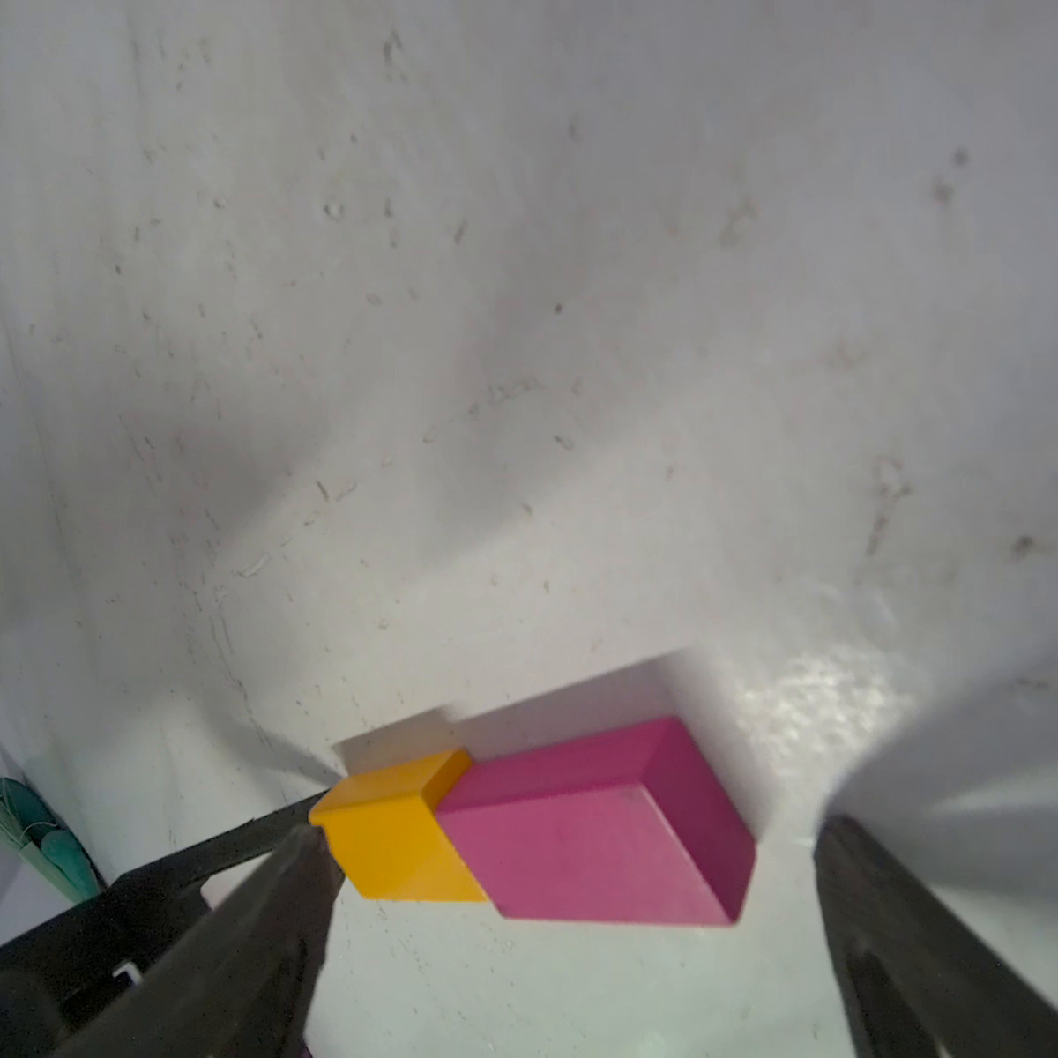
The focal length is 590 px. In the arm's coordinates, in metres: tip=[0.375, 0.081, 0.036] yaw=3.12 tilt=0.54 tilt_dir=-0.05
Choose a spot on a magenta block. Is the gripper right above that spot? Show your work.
Magenta block: at (593, 828)
Spot straight below the gripper: (595, 819)
Error right in the picture ≈ -0.001 m
Error up in the picture ≈ -0.002 m
Picture right, in the arm's axes = (cos(yaw), sin(yaw)) = (cos(3.12), sin(3.12)) = (-1.000, 0.022)
Picture up, in the arm's axes = (-sin(yaw), cos(yaw)) = (-0.022, -1.000)
Move = error right · picture right + error up · picture up = -0.001 · (-1.000, 0.022) + (-0.002) · (-0.022, -1.000) = (0.001, 0.002) m
Target = tip + move = (0.375, 0.081) + (0.001, 0.002) = (0.376, 0.083) m
Length of the move = √(0.001² + 0.002²) = 0.002 m
Lined up (within 0.02 m)? 0.002 < 0.02, so yes
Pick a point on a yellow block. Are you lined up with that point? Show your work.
Yellow block: at (399, 861)
Spot straight below the gripper: (595, 819)
Error right in the picture ≈ -0.053 m
Error up in the picture ≈ -0.046 m
Picture right, in the arm's axes = (cos(yaw), sin(yaw)) = (cos(3.12), sin(3.12)) = (-1.000, 0.022)
Picture up, in the arm's axes = (-sin(yaw), cos(yaw)) = (-0.022, -1.000)
Move = error right · picture right + error up · picture up = -0.053 · (-1.000, 0.022) + (-0.046) · (-0.022, -1.000) = (0.054, 0.045) m
Target = tip + move = (0.375, 0.081) + (0.054, 0.045) = (0.429, 0.126) m
Length of the move = √(0.054² + 0.045²) = 0.070 m
Lined up (within 0.02 m)? 0.070 ≥ 0.02, so no
